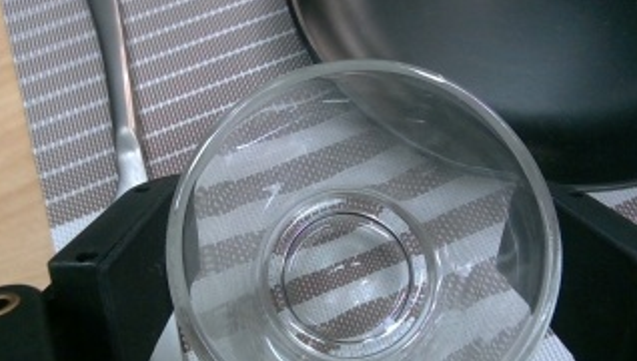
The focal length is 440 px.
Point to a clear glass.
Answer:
(365, 249)

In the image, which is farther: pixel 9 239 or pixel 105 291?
pixel 9 239

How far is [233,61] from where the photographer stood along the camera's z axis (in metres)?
0.197

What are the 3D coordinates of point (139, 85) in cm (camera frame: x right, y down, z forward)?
(-8.1, -4.3, 19.5)

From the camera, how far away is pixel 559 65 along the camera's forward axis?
182 millimetres

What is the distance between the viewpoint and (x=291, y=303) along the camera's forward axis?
5.83 inches

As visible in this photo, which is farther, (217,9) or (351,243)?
(217,9)

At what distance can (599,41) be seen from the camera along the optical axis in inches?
7.26

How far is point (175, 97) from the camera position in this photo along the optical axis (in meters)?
0.193

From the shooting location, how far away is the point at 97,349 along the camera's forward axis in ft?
0.220

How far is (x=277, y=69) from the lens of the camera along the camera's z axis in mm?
195

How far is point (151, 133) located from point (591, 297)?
0.557 ft

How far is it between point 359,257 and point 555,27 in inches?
5.21

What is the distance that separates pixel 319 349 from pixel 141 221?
8.7 centimetres

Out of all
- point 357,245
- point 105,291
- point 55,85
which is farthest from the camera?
point 55,85

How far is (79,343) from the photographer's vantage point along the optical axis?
0.220 feet

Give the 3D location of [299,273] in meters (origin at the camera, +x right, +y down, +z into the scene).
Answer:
(-0.007, 0.033, 0.152)

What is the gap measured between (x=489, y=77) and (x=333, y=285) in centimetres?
10.7
